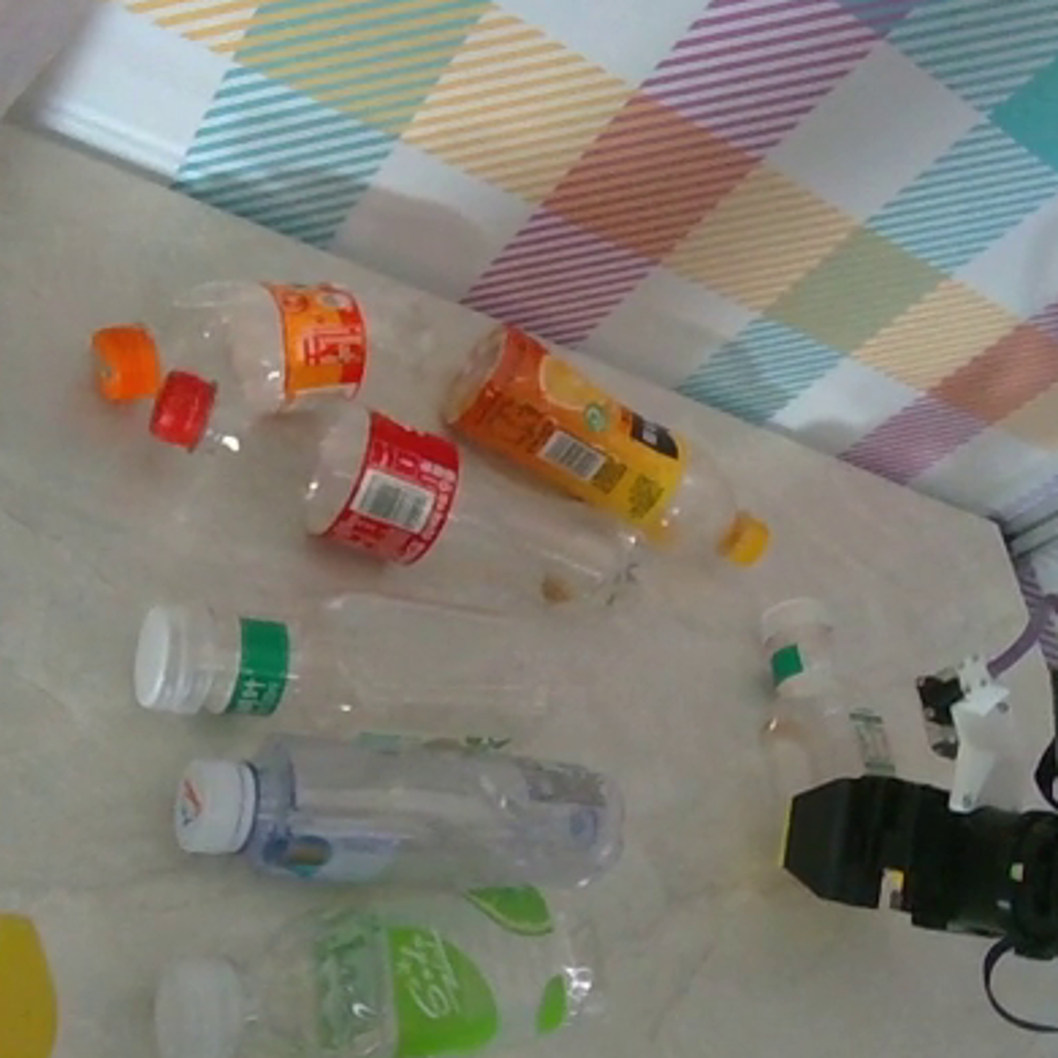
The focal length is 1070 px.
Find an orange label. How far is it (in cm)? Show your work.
Position in the image: (321, 316)
Edge pixels: (312, 287), (330, 391)
Span in pixels = √((330 - 312)² + (391 - 287)²) = 106 px
True span ≈ 4.7 cm
Depth = focal length × true span / span in pixels = 1070 × 4.7 / 106 = 47.4 cm
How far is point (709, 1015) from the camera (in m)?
0.504
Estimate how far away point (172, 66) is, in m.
0.490
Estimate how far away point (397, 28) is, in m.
0.489
